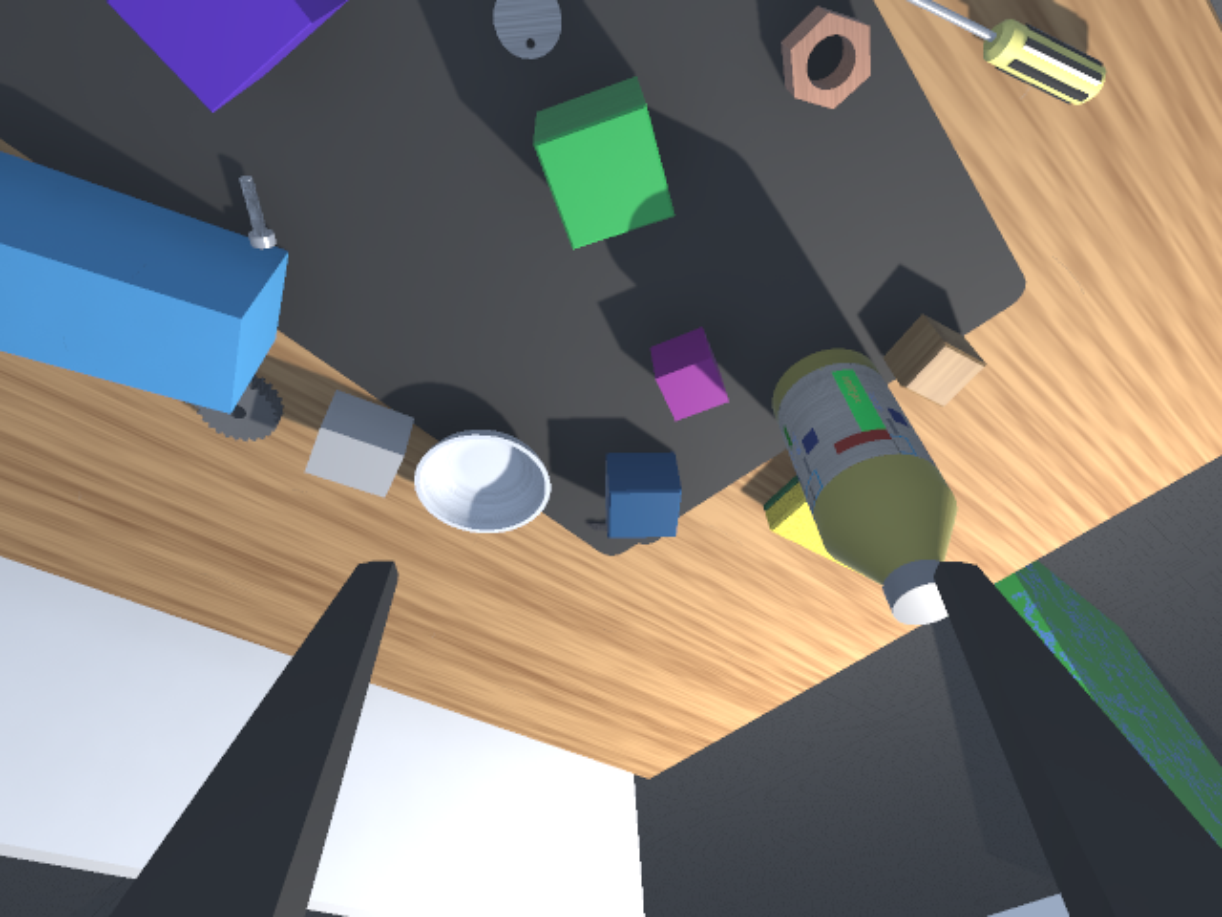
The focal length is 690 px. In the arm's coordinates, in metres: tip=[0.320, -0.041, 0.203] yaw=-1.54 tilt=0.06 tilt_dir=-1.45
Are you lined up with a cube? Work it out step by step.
Cube: at (602, 163)
Going straight down, the gripper lands at: (613, 197)
Gap right in the picture ≈ -0.005 m
Gap up in the picture ≈ 0.014 m
Picture right, in the arm's axes = (cos(yaw), sin(yaw)) = (cos(-1.54), sin(-1.54)) = (0.031, -1.000)
Picture up, in the arm's axes = (-sin(yaw), cos(yaw)) = (1.000, 0.031)
Move = gap right · picture right + gap up · picture up = -0.005 · (0.031, -1.000) + 0.014 · (1.000, 0.031) = (0.014, 0.005) m
New position = tip + move = (0.320, -0.041) + (0.014, 0.005) = (0.334, -0.036) m
Distance to move = √(0.014² + 0.005²) = 0.015 m
Lined up (within 0.02 m)? 0.015 < 0.02, so yes
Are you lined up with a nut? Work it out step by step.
Nut: at (846, 67)
Going straight down, the gripper lands at: (613, 197)
Gap right in the picture ≈ 0.102 m
Gap up in the picture ≈ 0.039 m
Picture right, in the arm's axes = (cos(yaw), sin(yaw)) = (cos(-1.54), sin(-1.54)) = (0.031, -1.000)
Picture up, in the arm's axes = (-sin(yaw), cos(yaw)) = (1.000, 0.031)
Move = gap right · picture right + gap up · picture up = 0.102 · (0.031, -1.000) + 0.039 · (1.000, 0.031) = (0.042, -0.101) m
New position = tip + move = (0.320, -0.041) + (0.042, -0.101) = (0.362, -0.142) m
Distance to move = √(0.042² + (-0.101)²) = 0.109 m
Lined up (within 0.02 m)? 0.109 ≥ 0.02, so no
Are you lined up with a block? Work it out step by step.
Block: at (688, 375)
Going straight down, the gripper lands at: (613, 197)
Gap right in the picture ≈ 0.041 m
Gap up in the picture ≈ -0.101 m
Picture right, in the arm's axes = (cos(yaw), sin(yaw)) = (cos(-1.54), sin(-1.54)) = (0.031, -1.000)
Picture up, in the arm's axes = (-sin(yaw), cos(yaw)) = (1.000, 0.031)
Move = gap right · picture right + gap up · picture up = 0.041 · (0.031, -1.000) + (-0.101) · (1.000, 0.031) = (-0.100, -0.044) m
New position = tip + move = (0.320, -0.041) + (-0.100, -0.044) = (0.220, -0.085) m
Distance to move = √((-0.100)² + (-0.044)²) = 0.109 m
Lined up (within 0.02 m)? 0.109 ≥ 0.02, so no
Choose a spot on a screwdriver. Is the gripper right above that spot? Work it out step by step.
Screwdriver: at (1032, 56)
Going straight down, the gripper lands at: (613, 197)
Gap right in the picture ≈ 0.177 m
Gap up in the picture ≈ 0.044 m
Picture right, in the arm's axes = (cos(yaw), sin(yaw)) = (cos(-1.54), sin(-1.54)) = (0.031, -1.000)
Picture up, in the arm's axes = (-sin(yaw), cos(yaw)) = (1.000, 0.031)
Move = gap right · picture right + gap up · picture up = 0.177 · (0.031, -1.000) + 0.044 · (1.000, 0.031) = (0.049, -0.176) m
New position = tip + move = (0.320, -0.041) + (0.049, -0.176) = (0.369, -0.217) m
Distance to move = √(0.049² + (-0.176)²) = 0.183 m
Lined up (within 0.02 m)? 0.183 ≥ 0.02, so no
